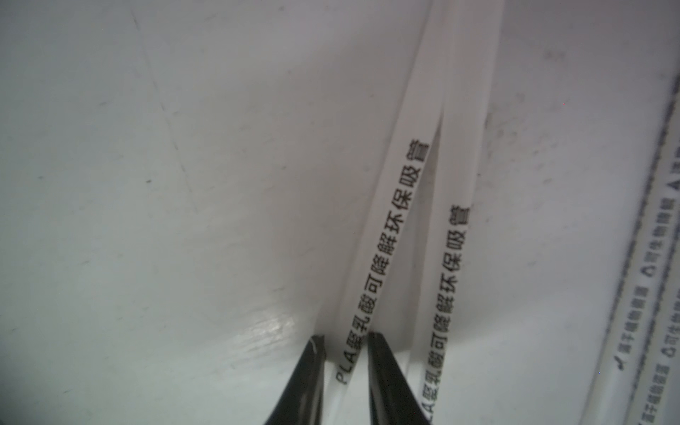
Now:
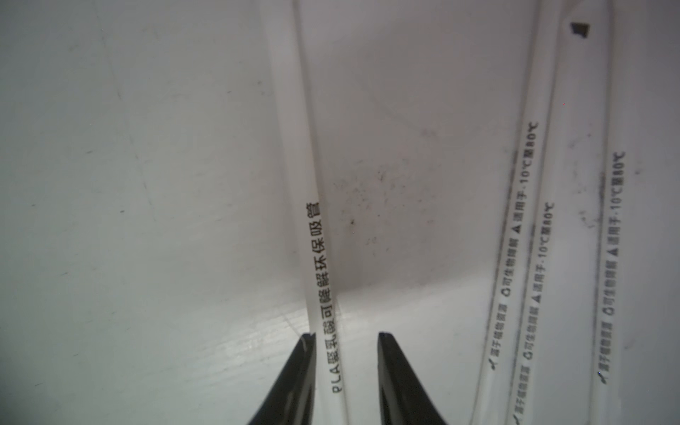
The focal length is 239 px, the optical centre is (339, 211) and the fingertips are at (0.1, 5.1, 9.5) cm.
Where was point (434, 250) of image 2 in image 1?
[549, 219]
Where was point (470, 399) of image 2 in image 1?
[579, 404]
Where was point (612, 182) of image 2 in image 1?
out of view
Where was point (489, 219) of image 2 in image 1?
[629, 174]
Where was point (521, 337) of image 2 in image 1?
[658, 329]
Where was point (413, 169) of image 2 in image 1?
[529, 108]
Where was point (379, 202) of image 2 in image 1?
[481, 156]
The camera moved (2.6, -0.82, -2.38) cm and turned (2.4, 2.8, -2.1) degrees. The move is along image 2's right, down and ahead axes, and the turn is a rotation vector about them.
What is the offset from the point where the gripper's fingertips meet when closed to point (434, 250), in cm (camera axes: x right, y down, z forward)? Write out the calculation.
Same point in image 1: (549, 219)
Lens distortion: small
Corrected for the turn = (549, 219) rotated by (-2.4, -2.8, 2.1) degrees = (529, 236)
Parallax in x = 529 - 434 = 95 px
Pixels from centre = 529 - 339 = 190 px
Depth = (focal length · move right - pixels from centre · move ahead) / parallax = (239 · 2.6 - 190 · (-2.38)) / 95 = (621.4 - (-452.2)) / 95 = 1073.6 / 95 = 11.3 cm
Right of the camera = (x - centre x) · depth / focal length = (434 - 339) · 11.3 / 239 = 4.5 cm
Down from the camera = (y - centre y) · depth / focal length = (250 - 211) · 11.3 / 239 = 1.8 cm
From the fingertips = (right, down, depth) - fingertips = (4.5, 1.8, 11.3) - (0.1, 5.1, 9.5) = (4.4, -3.3, 1.8) cm
Between the fingers? no
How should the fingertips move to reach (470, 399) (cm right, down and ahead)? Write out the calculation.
Same point in image 1: (579, 404)
Lens distortion: small
Corrected for the turn = (579, 404) rotated by (-2.4, -2.8, 2.1) degrees = (557, 420)
Parallax in x = 557 - 470 = 87 px
Pixels from centre = 557 - 339 = 218 px
Depth = (focal length · move right - pixels from centre · move ahead) / parallax = (239 · 2.6 - 218 · (-2.38)) / 87 = (621.4 - (-518.84)) / 87 = 1140.24 / 87 = 13.1 cm
Right of the camera ≈ 7.2 cm
Down from the camera ≈ 9.7 cm
From the fingertips = (right, down, depth) - fingertips = (7.2, 9.7, 13.1) - (0.1, 5.1, 9.5) = (7.1, 4.6, 3.6) cm
Between the fingers? no
